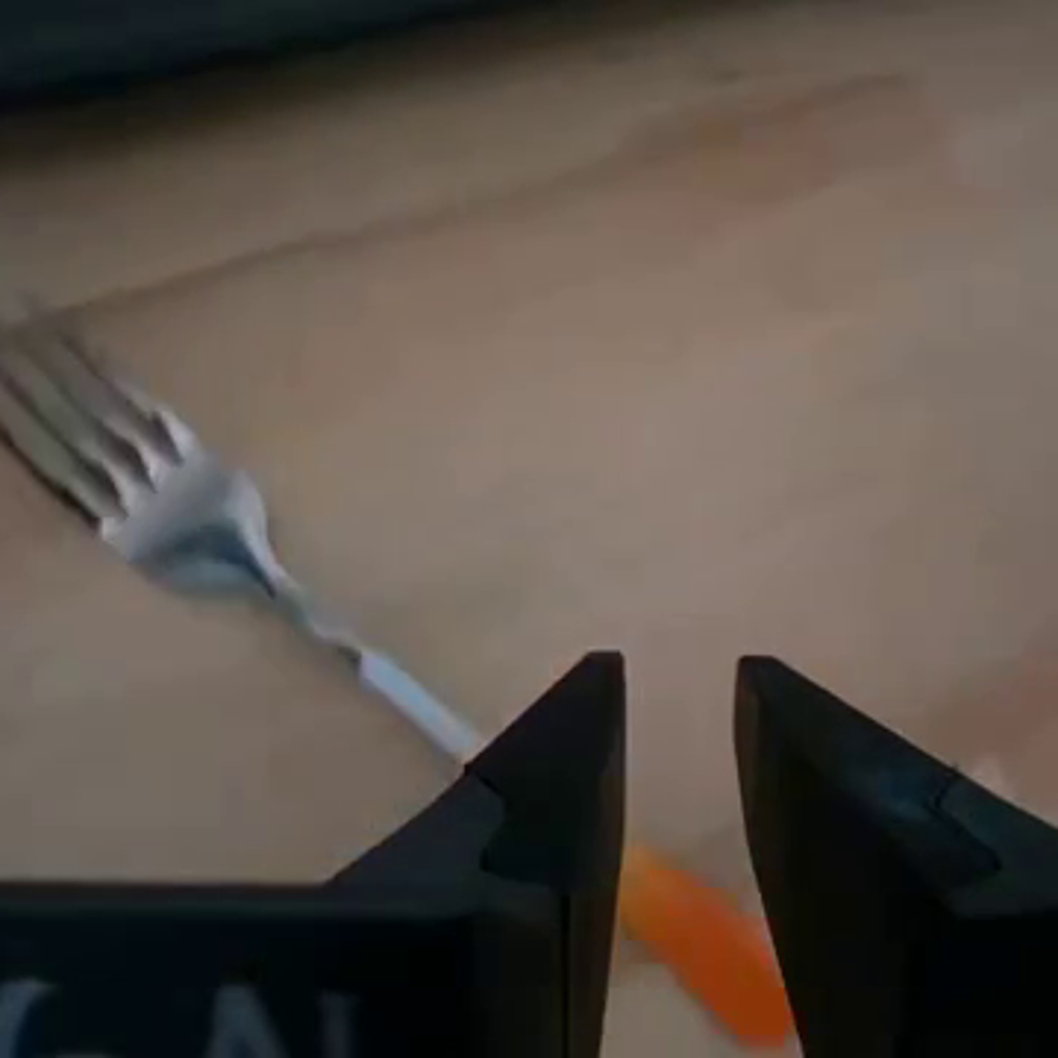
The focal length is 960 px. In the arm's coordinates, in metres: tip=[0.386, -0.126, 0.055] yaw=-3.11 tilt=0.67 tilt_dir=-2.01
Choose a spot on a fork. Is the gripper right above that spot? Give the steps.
Fork: pixel (174, 515)
Spot straight below the gripper: (545, 725)
Offset right in the image ≈ -0.063 m
Offset up in the image ≈ 0.032 m
Image right, in the arm's axes = (cos(yaw), sin(yaw)) = (cos(-3.11), sin(-3.11)) = (-1.000, -0.032)
Image up, in the arm's axes = (-sin(yaw), cos(yaw)) = (0.032, -1.000)
Move = offset right · image right + offset up · image up = -0.063 · (-1.000, -0.032) + 0.032 · (0.032, -1.000) = (0.064, -0.030) m
New position = tip + move = (0.386, -0.126) + (0.064, -0.030) = (0.450, -0.156) m
Length of the move = √(0.064² + (-0.030)²) = 0.071 m
Lined up (within 0.02 m)? 0.071 ≥ 0.02, so no
